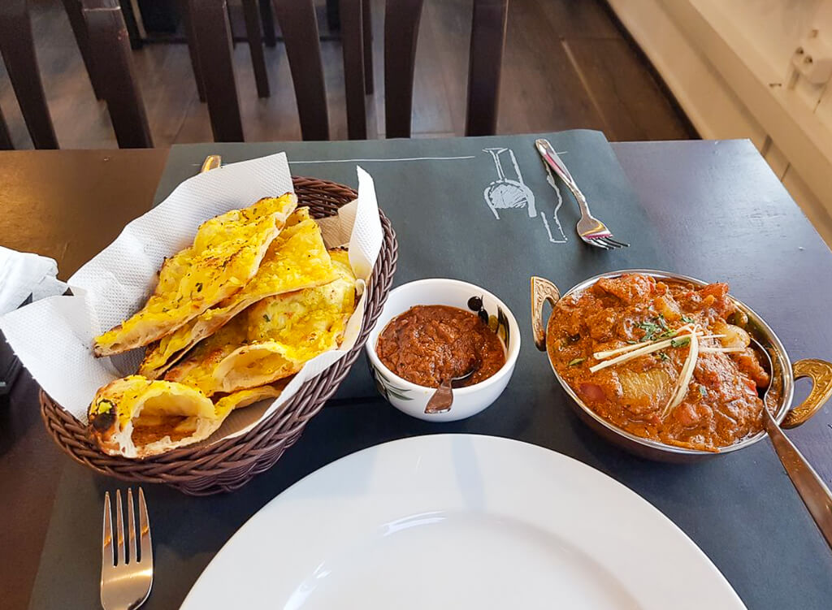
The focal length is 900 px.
How long is the charred naan bread at (203,273) in actual size? Answer in a sentence. Answer: In real life, the charred naan bread at (203,273) is about 17.1 cm long.
Let me know whether the white ceramic bowl at (420,393) exceeds 6 cm in width. Answer: Yes
